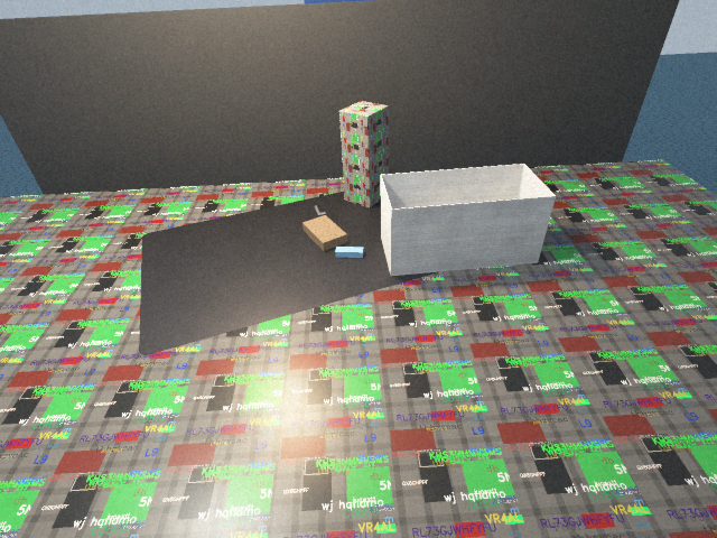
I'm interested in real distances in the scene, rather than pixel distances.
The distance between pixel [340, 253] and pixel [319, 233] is 80 millimetres.
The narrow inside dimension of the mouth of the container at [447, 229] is 147 millimetres.
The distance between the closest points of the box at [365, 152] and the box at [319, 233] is 118 millimetres.
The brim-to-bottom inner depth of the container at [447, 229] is 158 millimetres.
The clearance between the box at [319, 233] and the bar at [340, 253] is 17 millimetres.
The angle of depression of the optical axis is 38°.
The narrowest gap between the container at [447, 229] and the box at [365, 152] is 138 millimetres.
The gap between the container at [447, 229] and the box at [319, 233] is 80 millimetres.
